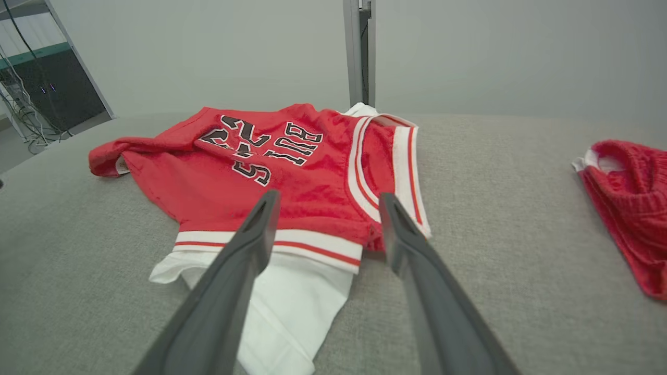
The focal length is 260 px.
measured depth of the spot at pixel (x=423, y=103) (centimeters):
67
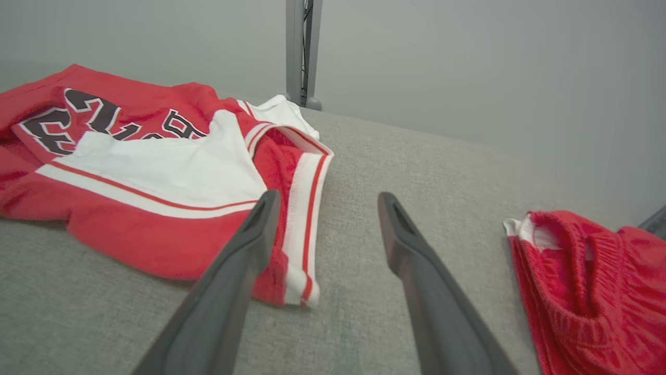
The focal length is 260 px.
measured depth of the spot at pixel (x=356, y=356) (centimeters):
13
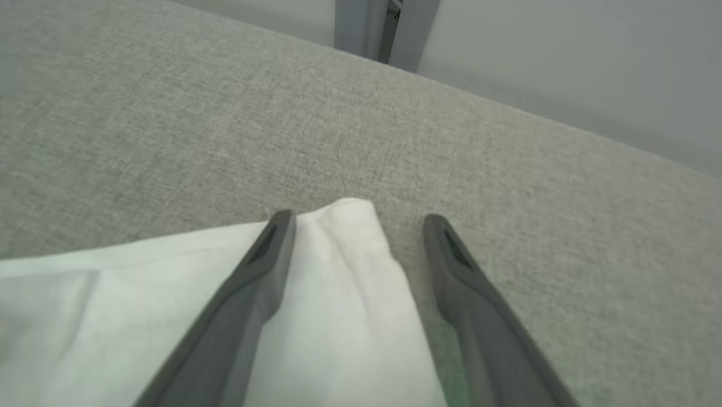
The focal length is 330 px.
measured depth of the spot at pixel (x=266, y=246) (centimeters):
9
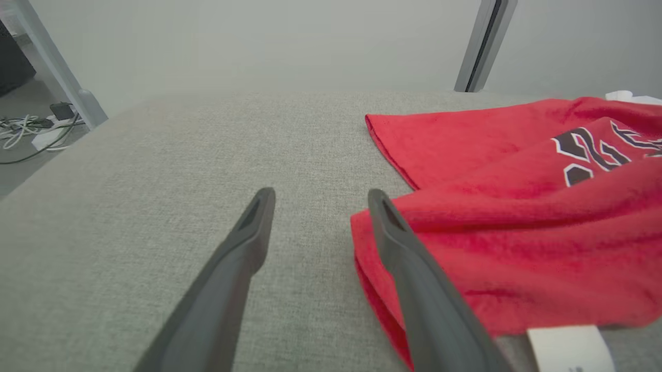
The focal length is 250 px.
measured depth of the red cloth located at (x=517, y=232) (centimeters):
14
